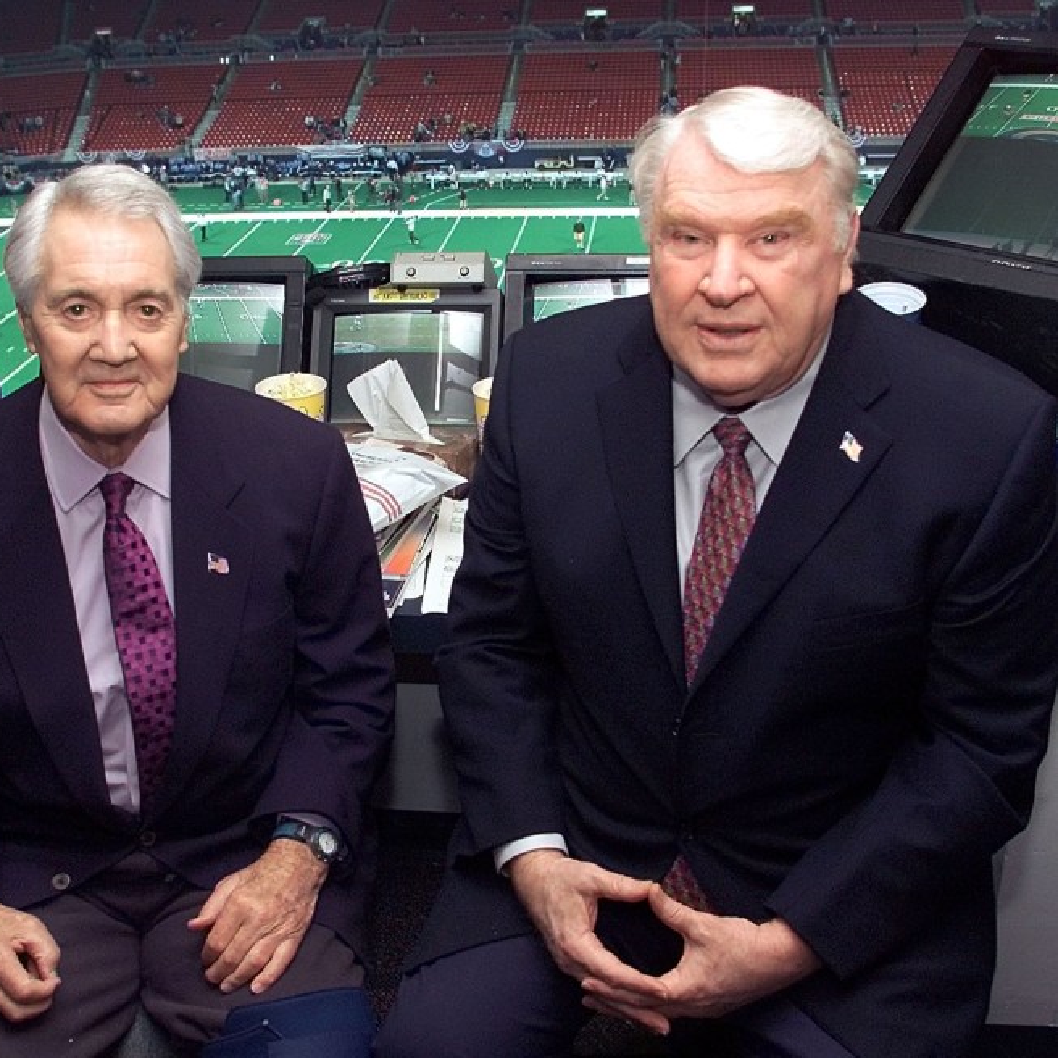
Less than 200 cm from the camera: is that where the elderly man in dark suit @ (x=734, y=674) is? yep
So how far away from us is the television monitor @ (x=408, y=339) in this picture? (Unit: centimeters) Roughly 246.8 cm.
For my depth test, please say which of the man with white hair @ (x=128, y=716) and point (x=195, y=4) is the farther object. Point (x=195, y=4) is farther.
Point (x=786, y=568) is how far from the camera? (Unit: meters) 1.624 m, roughly.
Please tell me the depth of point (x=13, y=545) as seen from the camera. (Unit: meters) I'd say 1.744 m.
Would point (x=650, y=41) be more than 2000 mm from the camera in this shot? yep
